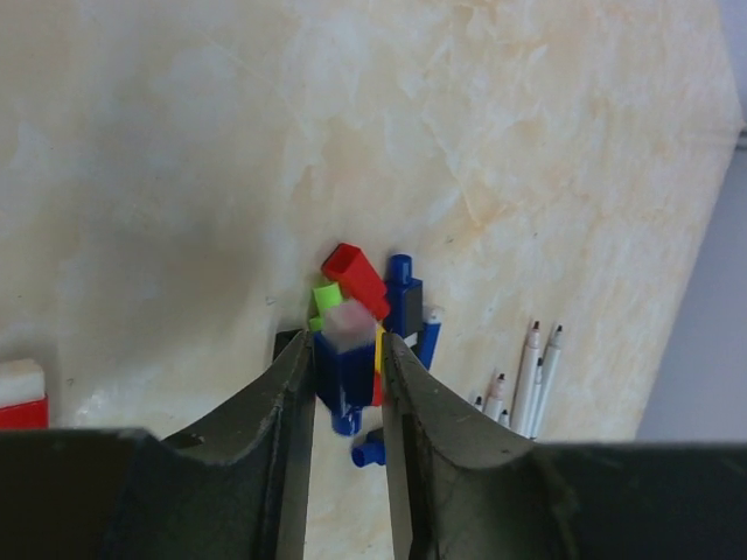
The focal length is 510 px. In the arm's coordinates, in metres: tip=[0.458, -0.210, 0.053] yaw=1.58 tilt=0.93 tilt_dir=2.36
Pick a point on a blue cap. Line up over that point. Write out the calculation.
Blue cap: at (399, 263)
Spot straight below the gripper: (278, 316)
Error right in the image: about 0.054 m
Error up in the image: about 0.012 m
Image right, in the arm's axes = (cos(yaw), sin(yaw)) = (cos(1.58), sin(1.58)) = (-0.009, 1.000)
Image up, in the arm's axes = (-sin(yaw), cos(yaw)) = (-1.000, -0.009)
Move = error right * image right + error up * image up = 0.054 * (-0.009, 1.000) + 0.012 * (-1.000, -0.009) = (-0.012, 0.054) m
Target = tip + move = (0.458, -0.210) + (-0.012, 0.054) = (0.446, -0.156) m
Length of the move = sqrt((-0.012)^2 + 0.054^2) = 0.055 m
Lined up to begin with (within 0.02 m)? 0.055 >= 0.02, so no
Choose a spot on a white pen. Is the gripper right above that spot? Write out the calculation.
White pen: at (523, 405)
Spot straight below the gripper: (278, 316)
Error right in the image: about 0.194 m
Error up in the image: about -0.110 m
Image right, in the arm's axes = (cos(yaw), sin(yaw)) = (cos(1.58), sin(1.58)) = (-0.009, 1.000)
Image up, in the arm's axes = (-sin(yaw), cos(yaw)) = (-1.000, -0.009)
Move = error right * image right + error up * image up = 0.194 * (-0.009, 1.000) + (-0.110) * (-1.000, -0.009) = (0.108, 0.195) m
Target = tip + move = (0.458, -0.210) + (0.108, 0.195) = (0.566, -0.015) m
Length of the move = sqrt(0.108^2 + 0.195^2) = 0.223 m
Lined up (within 0.02 m)? 0.223 >= 0.02, so no
